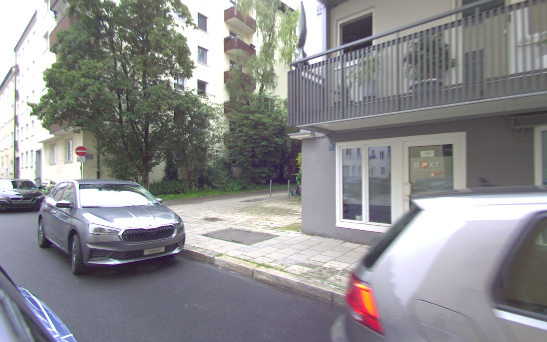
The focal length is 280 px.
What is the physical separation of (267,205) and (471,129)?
29.5 ft

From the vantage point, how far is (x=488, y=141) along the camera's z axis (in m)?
4.49

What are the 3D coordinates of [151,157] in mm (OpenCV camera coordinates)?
(-6650, -698, 16000)

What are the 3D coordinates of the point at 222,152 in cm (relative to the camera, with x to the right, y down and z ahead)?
(-389, -146, 2379)

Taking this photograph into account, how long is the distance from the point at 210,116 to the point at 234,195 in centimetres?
500

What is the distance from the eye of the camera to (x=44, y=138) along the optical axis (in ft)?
70.5

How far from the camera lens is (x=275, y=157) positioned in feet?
76.9

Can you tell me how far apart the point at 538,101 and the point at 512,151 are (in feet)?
2.38

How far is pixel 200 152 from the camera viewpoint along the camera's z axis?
18155mm

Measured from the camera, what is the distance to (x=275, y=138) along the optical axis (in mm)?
21034

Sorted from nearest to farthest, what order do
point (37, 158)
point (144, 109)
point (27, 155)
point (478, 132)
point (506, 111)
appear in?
point (506, 111) < point (478, 132) < point (144, 109) < point (37, 158) < point (27, 155)

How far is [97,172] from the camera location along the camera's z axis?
57.9 ft

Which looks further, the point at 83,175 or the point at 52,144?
the point at 52,144

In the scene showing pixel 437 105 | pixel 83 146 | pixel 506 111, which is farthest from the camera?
pixel 83 146

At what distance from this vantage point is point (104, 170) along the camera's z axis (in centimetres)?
1810

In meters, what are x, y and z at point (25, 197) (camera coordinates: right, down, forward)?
(-10.55, 1.15, 12.32)

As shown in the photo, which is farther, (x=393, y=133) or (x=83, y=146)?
(x=83, y=146)

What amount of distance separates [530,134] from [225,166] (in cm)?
1951

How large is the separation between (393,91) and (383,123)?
1.50m

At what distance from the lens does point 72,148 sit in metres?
18.5

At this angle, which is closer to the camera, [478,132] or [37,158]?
[478,132]

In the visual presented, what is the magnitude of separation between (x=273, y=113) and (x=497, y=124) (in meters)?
17.1

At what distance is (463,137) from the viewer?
4722 millimetres
